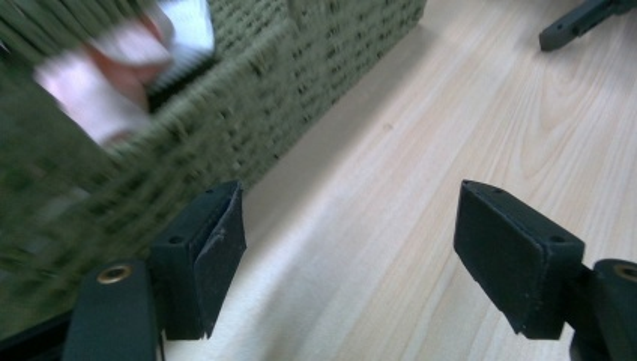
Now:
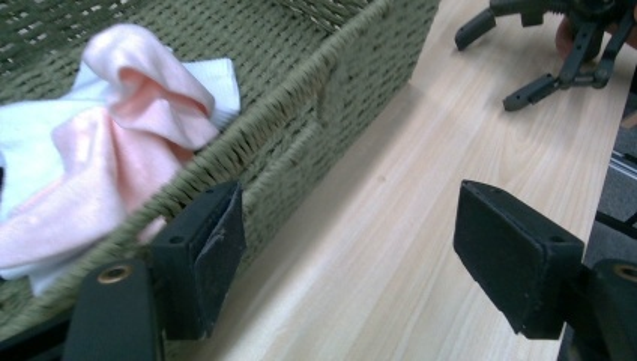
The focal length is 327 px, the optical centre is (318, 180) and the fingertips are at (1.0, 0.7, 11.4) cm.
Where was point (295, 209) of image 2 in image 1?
[277, 159]
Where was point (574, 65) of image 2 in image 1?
out of view
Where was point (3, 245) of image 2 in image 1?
out of view
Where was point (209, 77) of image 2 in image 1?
[180, 18]
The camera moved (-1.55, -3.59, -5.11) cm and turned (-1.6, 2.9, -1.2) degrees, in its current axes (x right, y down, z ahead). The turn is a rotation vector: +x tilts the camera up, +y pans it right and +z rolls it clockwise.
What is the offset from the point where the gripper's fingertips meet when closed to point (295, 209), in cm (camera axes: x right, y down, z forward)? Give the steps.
In image 1: (277, 159)
Lens distortion: small
Corrected for the turn = (277, 159) rotated by (1.6, -2.9, 1.2) degrees = (261, 149)
Parallax in y = 149 − 209 = -60 px
Pixels from centre = 149 − 180 = -31 px
Depth = (focal length × move down − pixels from centre × move ahead) / parallax = (327 × (-3.59) − (-31) × (-5.11)) / (-60) = (-1173.93 − 158.41) / (-60) = -1332.34 / (-60) = 22.2 cm
Right of the camera = (x − centre x) × depth / focal length = (295 − 318) × 22.2 / 327 = -1.6 cm
Down from the camera = (y − centre y) × depth / focal length = (209 − 180) × 22.2 / 327 = 2.0 cm
Offset = (right, down, depth) − fingertips = (-1.6, 2.0, 22.2) − (1.0, 0.7, 11.4) = (-2.6, 1.3, 10.8) cm
If I closed now, would that point be between the fingertips? no
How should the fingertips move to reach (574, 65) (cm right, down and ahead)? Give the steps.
In image 1: out of view, so can't triangulate
Depth by eye ≈ 25.9 cm
Right of the camera ≈ 20.5 cm
Down from the camera ≈ -9.2 cm
Offset = (right, down, depth) − fingertips = (20.5, -9.2, 25.9) − (1.0, 0.7, 11.4) = (19.5, -9.9, 14.5) cm
If I closed now, would that point be between the fingertips? no
